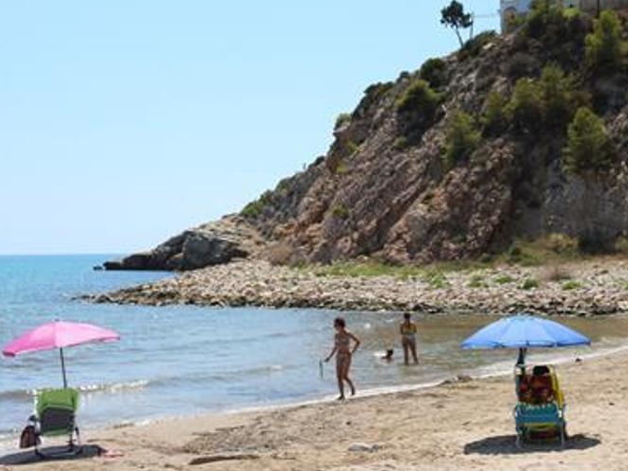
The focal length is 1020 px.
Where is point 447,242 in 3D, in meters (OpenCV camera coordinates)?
(8.05, 0.40, 61.77)

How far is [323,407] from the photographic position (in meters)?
19.2

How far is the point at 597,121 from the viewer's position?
59173 mm

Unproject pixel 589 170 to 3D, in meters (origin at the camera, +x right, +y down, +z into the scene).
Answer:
(15.66, -3.68, 58.59)

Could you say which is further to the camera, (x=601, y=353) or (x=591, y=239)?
(x=591, y=239)

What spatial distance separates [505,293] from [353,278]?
16271mm

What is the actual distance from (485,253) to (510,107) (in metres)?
10.3

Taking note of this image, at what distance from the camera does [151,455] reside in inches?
603

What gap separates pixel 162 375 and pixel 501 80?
154 ft

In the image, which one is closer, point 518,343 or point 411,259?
point 518,343

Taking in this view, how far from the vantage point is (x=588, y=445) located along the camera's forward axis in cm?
1283

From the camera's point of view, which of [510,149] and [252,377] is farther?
[510,149]

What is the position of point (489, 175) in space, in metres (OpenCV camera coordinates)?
(10.83, -3.70, 63.37)

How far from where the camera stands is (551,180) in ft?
203

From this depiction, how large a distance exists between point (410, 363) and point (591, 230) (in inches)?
1292

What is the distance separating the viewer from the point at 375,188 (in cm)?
7031

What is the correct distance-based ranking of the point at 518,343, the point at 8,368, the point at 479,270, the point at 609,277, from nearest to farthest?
the point at 518,343 → the point at 8,368 → the point at 609,277 → the point at 479,270

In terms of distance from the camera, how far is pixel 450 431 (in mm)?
15029

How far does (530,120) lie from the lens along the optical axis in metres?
64.1

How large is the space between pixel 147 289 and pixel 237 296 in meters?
11.3

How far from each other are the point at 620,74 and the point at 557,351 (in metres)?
40.2

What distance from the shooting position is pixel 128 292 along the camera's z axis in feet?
228

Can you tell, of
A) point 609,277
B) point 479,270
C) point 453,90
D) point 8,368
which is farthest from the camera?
point 453,90
